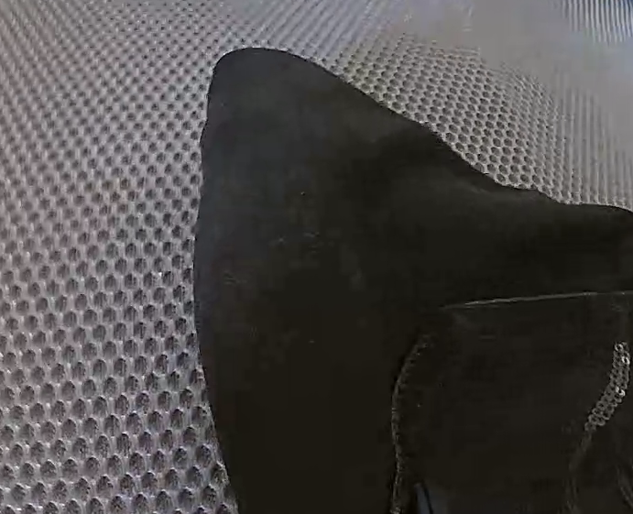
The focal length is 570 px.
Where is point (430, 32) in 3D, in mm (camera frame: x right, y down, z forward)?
(56, -118, 272)

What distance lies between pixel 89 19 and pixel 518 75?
0.212 meters

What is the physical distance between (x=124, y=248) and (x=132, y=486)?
7.2cm

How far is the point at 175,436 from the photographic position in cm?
13.8

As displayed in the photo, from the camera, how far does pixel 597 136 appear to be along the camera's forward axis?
0.862ft

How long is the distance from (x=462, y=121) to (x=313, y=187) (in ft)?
0.403

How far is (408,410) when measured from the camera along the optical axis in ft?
0.424

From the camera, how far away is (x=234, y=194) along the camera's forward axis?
13.7cm

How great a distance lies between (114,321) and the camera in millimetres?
153

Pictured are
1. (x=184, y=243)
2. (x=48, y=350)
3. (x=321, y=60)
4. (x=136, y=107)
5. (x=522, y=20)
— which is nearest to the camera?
(x=48, y=350)

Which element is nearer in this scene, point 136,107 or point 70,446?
point 70,446

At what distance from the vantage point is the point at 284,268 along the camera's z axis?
12.6 cm

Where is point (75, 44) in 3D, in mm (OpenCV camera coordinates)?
(-103, -94, 216)

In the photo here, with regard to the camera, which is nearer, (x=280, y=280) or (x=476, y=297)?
(x=280, y=280)

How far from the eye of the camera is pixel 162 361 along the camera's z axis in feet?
0.494

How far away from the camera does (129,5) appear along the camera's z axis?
0.777 feet

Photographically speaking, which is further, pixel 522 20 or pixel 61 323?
pixel 522 20

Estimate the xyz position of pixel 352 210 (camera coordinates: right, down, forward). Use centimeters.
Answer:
(0.9, -1.2, 14.4)

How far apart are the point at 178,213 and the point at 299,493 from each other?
105 millimetres

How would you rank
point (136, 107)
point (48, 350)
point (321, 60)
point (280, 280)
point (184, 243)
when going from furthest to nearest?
point (321, 60) > point (136, 107) > point (184, 243) > point (48, 350) > point (280, 280)

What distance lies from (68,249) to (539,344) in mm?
142

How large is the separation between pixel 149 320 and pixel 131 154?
6.6 cm

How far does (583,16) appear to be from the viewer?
0.344 meters
